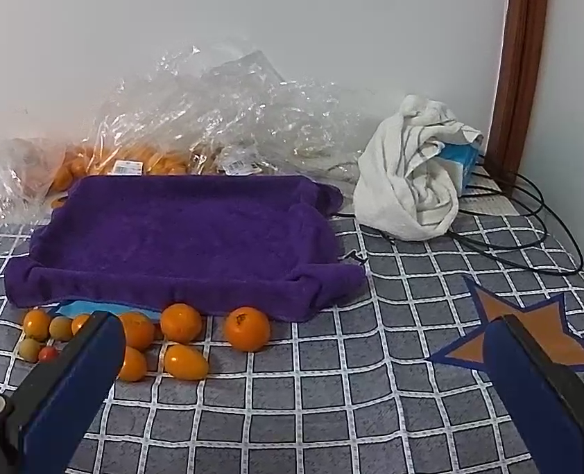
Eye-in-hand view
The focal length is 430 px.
Query: please estimate depth for the point at (219, 248)
[centimetres]
Result: Roughly 51 cm
Query: If you measured from the camera, how much farther would the point at (570, 102) be than the point at (464, 454) (centimetres)?
Result: Roughly 23 cm
Query: Estimate depth: the point at (71, 424). [centimetres]
Result: Roughly 8 cm
